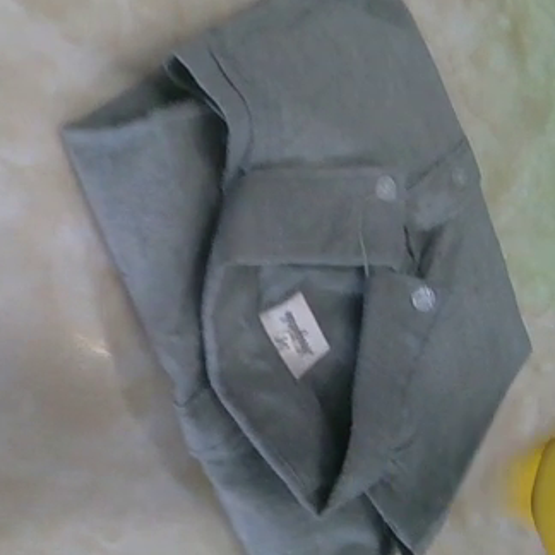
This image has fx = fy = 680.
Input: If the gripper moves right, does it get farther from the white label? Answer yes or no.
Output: No
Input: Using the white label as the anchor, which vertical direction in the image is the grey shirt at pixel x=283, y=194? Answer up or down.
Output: Up
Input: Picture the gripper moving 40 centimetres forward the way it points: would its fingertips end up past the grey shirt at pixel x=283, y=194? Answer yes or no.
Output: Yes
